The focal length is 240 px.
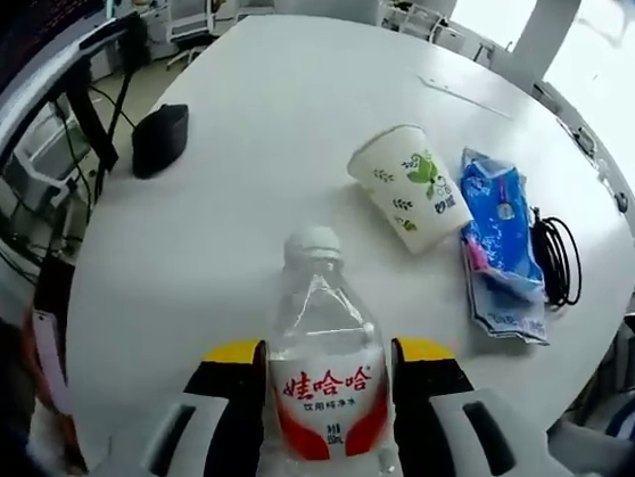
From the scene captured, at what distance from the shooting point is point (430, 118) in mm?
285

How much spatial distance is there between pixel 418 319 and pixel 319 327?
9.3 centimetres

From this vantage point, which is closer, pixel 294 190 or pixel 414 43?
pixel 294 190

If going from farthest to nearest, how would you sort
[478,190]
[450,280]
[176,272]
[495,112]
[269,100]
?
[495,112]
[269,100]
[478,190]
[450,280]
[176,272]

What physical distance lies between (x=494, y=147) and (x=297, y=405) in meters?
0.417

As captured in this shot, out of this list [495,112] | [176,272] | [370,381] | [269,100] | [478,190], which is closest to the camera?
[370,381]

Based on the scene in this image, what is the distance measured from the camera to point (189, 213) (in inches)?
6.66

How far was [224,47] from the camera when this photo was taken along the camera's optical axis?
14.15 inches

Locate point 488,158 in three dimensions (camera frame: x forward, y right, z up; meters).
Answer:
(0.208, 0.190, 0.089)

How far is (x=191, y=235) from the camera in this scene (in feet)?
0.529

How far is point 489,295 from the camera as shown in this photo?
152 millimetres

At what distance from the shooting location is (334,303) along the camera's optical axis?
10.2 centimetres

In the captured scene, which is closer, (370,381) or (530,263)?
(370,381)

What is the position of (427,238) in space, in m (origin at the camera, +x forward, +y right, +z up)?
(0.141, 0.070, 0.000)

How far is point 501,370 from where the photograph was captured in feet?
0.435

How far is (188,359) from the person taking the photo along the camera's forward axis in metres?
0.121

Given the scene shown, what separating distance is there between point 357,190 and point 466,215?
0.093m

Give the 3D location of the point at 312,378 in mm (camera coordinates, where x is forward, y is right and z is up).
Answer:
(80, -2, -53)

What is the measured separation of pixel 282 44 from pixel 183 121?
343mm

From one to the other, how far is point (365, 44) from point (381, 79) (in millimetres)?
239

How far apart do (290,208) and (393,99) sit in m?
0.247

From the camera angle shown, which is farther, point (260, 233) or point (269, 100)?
point (269, 100)

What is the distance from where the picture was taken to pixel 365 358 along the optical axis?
8.4cm
